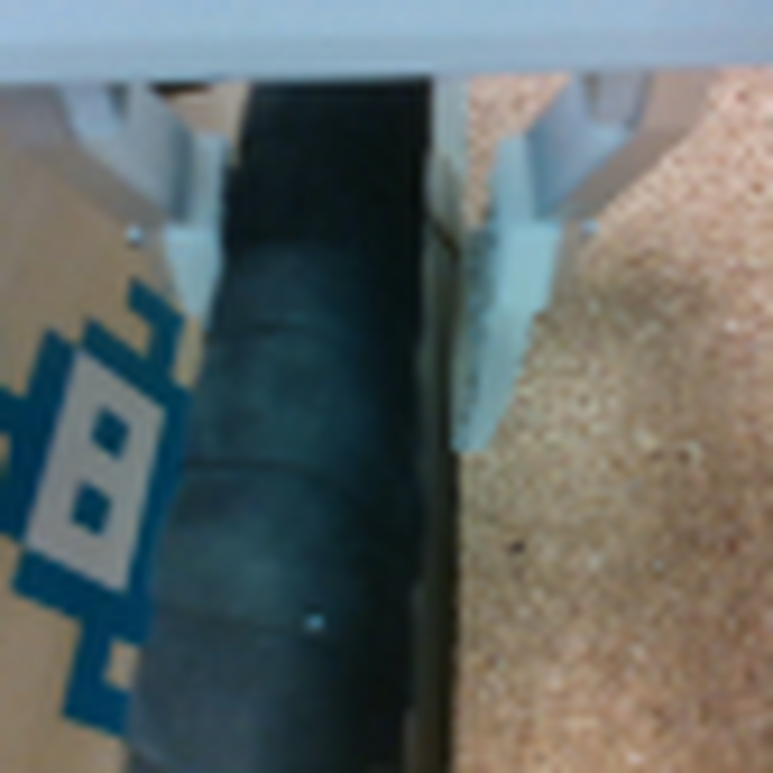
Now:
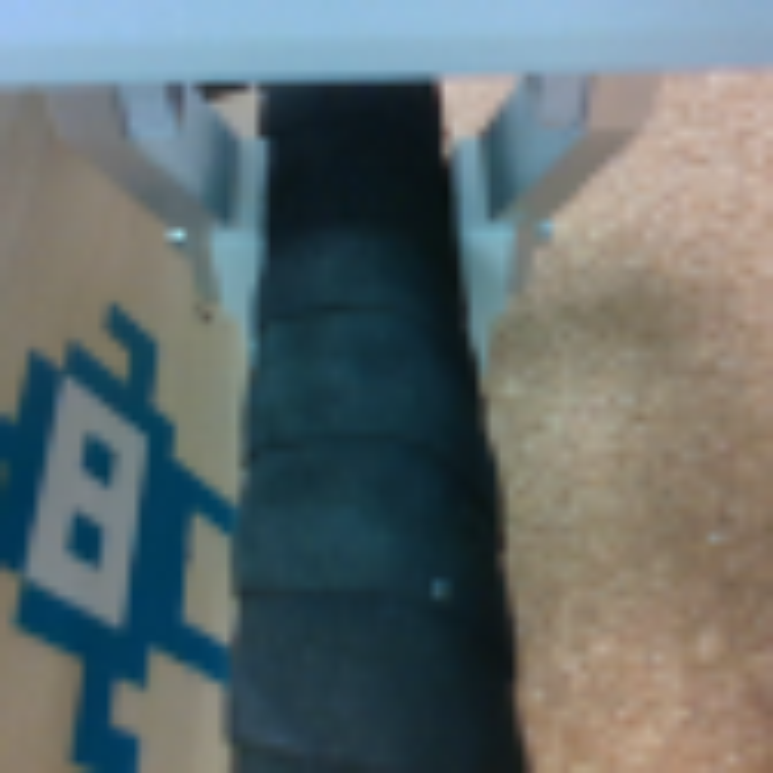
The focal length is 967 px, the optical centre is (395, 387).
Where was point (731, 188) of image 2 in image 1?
out of view
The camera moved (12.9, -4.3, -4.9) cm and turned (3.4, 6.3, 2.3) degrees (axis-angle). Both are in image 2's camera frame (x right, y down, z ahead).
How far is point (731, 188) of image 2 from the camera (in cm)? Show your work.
Same point in image 1: out of view, so can't triangulate
Depth by eye ≈ 28.6 cm
